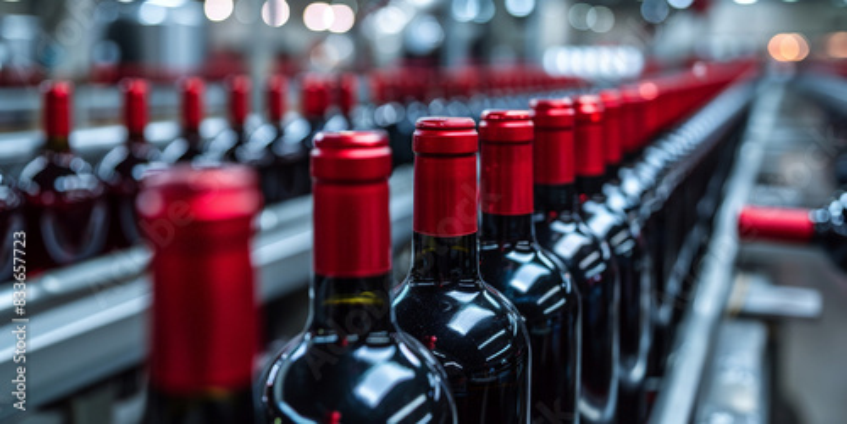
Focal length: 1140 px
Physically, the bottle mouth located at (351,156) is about 0.036 m in length.
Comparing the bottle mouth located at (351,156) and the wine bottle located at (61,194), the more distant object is the wine bottle.
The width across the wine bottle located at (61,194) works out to 0.075 m.
